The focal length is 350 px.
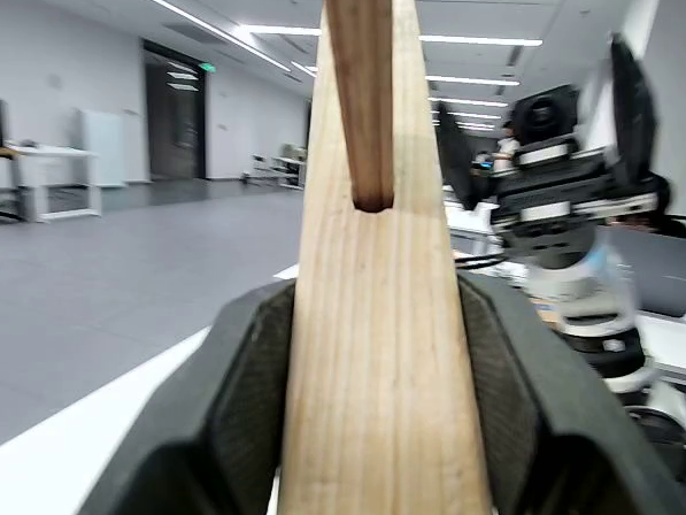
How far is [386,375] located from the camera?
0.075 metres

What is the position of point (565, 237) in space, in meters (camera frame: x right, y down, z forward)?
(0.145, -0.013, 0.220)

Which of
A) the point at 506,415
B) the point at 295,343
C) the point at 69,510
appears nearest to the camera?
the point at 506,415

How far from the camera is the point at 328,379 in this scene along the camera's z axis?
7.6cm

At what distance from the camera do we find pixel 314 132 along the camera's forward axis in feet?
0.354

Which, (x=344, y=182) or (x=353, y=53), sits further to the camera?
(x=344, y=182)

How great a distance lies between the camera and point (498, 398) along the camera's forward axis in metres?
0.062

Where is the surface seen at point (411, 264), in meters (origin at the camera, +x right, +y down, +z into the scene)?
(0.018, 0.002, 0.088)

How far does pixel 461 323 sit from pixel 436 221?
0.029 m

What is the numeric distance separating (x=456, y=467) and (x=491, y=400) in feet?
0.050

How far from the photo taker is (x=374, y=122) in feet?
0.246

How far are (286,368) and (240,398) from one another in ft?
0.064

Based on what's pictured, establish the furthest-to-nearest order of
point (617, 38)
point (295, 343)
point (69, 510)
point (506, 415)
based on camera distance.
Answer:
point (69, 510) → point (617, 38) → point (295, 343) → point (506, 415)

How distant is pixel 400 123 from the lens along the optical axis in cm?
10.8

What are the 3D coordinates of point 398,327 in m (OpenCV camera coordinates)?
(0.013, 0.016, 0.080)

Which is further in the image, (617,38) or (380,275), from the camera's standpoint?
(617,38)

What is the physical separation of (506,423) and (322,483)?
0.122 feet

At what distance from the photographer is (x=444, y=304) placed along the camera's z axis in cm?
8.2

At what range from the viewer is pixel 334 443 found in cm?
7.0

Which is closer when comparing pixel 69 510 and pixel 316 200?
pixel 316 200

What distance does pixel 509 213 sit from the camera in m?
0.215
